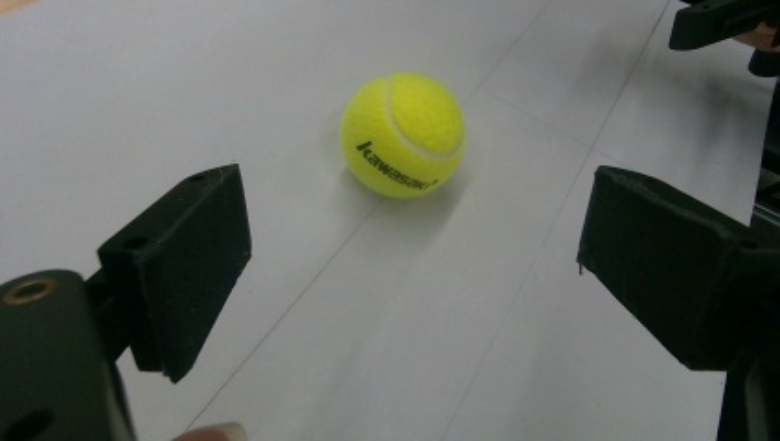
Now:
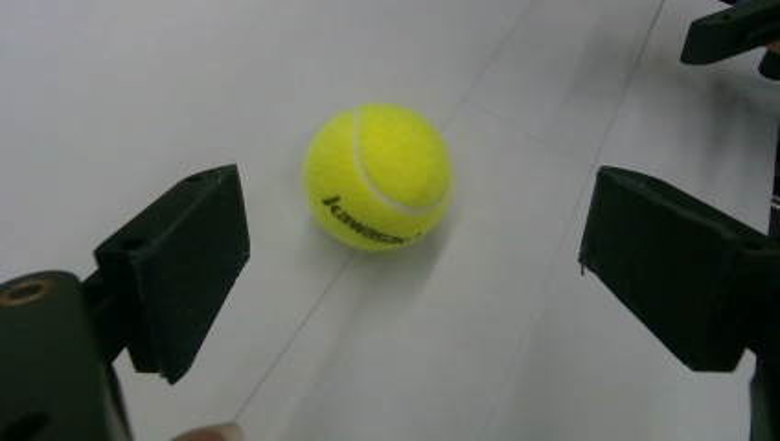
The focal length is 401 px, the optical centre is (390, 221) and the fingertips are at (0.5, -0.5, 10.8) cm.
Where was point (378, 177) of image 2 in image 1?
[404, 125]
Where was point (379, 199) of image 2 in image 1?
[405, 143]
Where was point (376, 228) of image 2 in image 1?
[400, 170]
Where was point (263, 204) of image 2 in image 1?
[302, 163]
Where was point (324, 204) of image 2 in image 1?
[358, 150]
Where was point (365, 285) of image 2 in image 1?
[385, 231]
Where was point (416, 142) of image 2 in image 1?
[436, 100]
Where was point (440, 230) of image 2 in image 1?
[454, 189]
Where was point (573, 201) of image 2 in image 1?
[573, 174]
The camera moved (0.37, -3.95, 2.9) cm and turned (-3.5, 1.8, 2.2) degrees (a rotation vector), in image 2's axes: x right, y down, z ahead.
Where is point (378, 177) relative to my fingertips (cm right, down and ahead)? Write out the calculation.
In image 1: (404, 125)
Lens distortion: small
Without the rotation = (404, 125) rotated by (3.5, -1.8, -2.2) degrees = (387, 99)
Disparity in y = 99 - 177 = -78 px
Pixels from centre = 99 - 221 = -122 px
Depth = (focal length * move down - pixels from centre * move ahead) / disparity = (401 * (-3.95) - (-122) * 2.9) / (-78) = (-1583.95 - (-353.8)) / (-78) = -1230.15 / (-78) = 15.8 cm
Right of the camera = (x - centre x) * depth / focal length = (378 - 390) * 15.8 / 401 = -0.5 cm
Down from the camera = (y - centre y) * depth / focal length = (177 - 221) * 15.8 / 401 = -1.7 cm
Offset = (right, down, depth) - fingertips = (-0.5, -1.7, 15.8) - (0.5, -0.5, 10.8) = (-1.0, -1.2, 5.0) cm
If I closed now, would that point be between the fingertips? no
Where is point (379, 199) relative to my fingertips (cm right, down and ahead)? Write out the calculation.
In image 1: (405, 143)
Lens distortion: small
Without the rotation = (405, 143) rotated by (3.5, -1.8, -2.2) degrees = (389, 117)
Disparity in y = 117 - 199 = -82 px
Pixels from centre = 117 - 221 = -104 px
Depth = (focal length * move down - pixels from centre * move ahead) / disparity = (401 * (-3.95) - (-104) * 2.9) / (-82) = (-1583.95 - (-301.6)) / (-82) = -1282.35 / (-82) = 15.6 cm
Right of the camera = (x - centre x) * depth / focal length = (379 - 390) * 15.6 / 401 = -0.4 cm
Down from the camera = (y - centre y) * depth / focal length = (199 - 221) * 15.6 / 401 = -0.9 cm
Offset = (right, down, depth) - fingertips = (-0.4, -0.9, 15.6) - (0.5, -0.5, 10.8) = (-0.9, -0.4, 4.8) cm
If I closed now, would that point be between the fingertips? no
